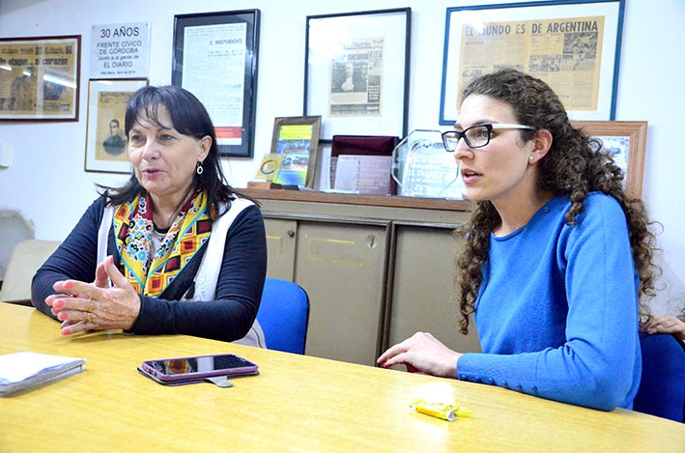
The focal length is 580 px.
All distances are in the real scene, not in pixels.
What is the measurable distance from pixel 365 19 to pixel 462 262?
80.2 inches

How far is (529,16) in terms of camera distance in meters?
2.78

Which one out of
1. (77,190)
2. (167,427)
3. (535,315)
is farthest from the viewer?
(77,190)

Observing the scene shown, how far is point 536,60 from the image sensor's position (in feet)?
9.12

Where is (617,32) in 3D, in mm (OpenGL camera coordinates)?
(1255, 885, -2635)

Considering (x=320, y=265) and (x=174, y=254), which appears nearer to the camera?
(x=174, y=254)

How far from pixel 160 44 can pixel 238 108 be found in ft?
2.33

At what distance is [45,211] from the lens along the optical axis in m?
3.91

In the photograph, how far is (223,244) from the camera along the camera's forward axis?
1.56 metres

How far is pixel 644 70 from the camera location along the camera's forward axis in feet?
8.56

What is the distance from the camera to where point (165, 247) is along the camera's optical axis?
1.58m

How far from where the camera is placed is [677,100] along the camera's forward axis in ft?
8.41

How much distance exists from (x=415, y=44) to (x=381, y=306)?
1386mm

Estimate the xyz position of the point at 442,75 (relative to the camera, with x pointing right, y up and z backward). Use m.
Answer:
(0.51, 0.77, -2.95)

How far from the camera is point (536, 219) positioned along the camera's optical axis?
1.28 metres

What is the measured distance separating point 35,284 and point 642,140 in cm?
244

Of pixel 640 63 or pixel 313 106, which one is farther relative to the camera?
pixel 313 106

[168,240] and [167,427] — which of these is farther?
[168,240]

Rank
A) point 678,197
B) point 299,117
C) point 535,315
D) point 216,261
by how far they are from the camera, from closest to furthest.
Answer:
point 535,315
point 216,261
point 678,197
point 299,117

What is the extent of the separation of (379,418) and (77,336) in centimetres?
73

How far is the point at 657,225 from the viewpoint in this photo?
257cm

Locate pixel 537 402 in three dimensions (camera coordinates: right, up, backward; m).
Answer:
(0.32, -0.29, -0.96)

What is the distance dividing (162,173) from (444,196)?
1.53 meters
